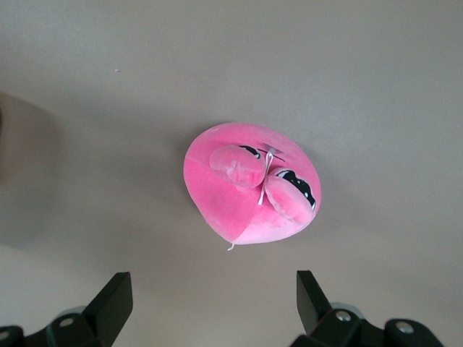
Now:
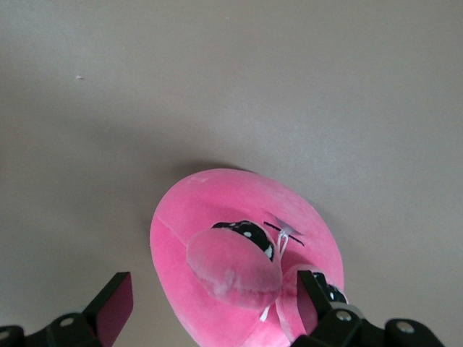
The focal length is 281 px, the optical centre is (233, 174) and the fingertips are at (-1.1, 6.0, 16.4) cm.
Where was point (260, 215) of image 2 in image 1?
[255, 144]
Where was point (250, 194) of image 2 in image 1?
[247, 133]
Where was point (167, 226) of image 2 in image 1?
[195, 161]
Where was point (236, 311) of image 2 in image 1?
[244, 201]
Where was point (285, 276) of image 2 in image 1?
[270, 173]
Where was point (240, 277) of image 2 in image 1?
[239, 163]
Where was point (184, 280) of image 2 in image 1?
[210, 189]
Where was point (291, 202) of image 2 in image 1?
[277, 138]
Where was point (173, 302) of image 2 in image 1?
[204, 209]
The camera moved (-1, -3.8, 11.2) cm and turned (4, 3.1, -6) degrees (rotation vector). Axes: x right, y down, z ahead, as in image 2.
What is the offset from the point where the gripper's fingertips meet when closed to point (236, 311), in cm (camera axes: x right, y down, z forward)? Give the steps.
Same point in image 1: (244, 201)
Lens distortion: small
Without the rotation = (244, 201) rotated by (-4, -3.1, 6) degrees = (225, 221)
Parallax in y = 221 − 311 = -90 px
Pixels from centre = 221 − 174 = 47 px
Depth = (focal length × move down − pixels from centre × move ahead) ÷ parallax = (281 × (-3.8) − 47 × 11.2) ÷ (-90) = (-1067.8 − 526.4) ÷ (-90) = -1594.2 ÷ (-90) = 17.7 cm
Right of the camera = (x − centre x) × depth ÷ focal length = (236 − 233) × 17.7 ÷ 281 = 0.2 cm
Down from the camera = (y − centre y) × depth ÷ focal length = (311 − 174) × 17.7 ÷ 281 = 8.6 cm
From the fingertips = (right, down, depth) − fingertips = (0.2, 8.6, 17.7) − (-1.1, 6.0, 16.4) = (1.3, 2.6, 1.3) cm
Between the fingers? no
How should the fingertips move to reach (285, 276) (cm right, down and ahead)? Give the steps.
Same point in image 1: (270, 173)
Lens distortion: small
Without the rotation = (270, 173) rotated by (-4, -3.1, 6) degrees = (254, 196)
Parallax in y = 196 − 276 = -80 px
Pixels from centre = 196 − 174 = 22 px
Depth = (focal length × move down − pixels from centre × move ahead) ÷ parallax = (281 × (-3.8) − 22 × 11.2) ÷ (-80) = (-1067.8 − 246.4) ÷ (-80) = -1314.2 ÷ (-80) = 16.4 cm
Right of the camera = (x − centre x) × depth ÷ focal length = (285 − 233) × 16.4 ÷ 281 = 3.0 cm
Down from the camera = (y − centre y) × depth ÷ focal length = (276 − 174) × 16.4 ÷ 281 = 6.0 cm
From the fingertips = (right, down, depth) − fingertips = (3.0, 6.0, 16.4) − (-1.1, 6.0, 16.4) = (4.1, 0.0, 0.0) cm
Between the fingers? maybe
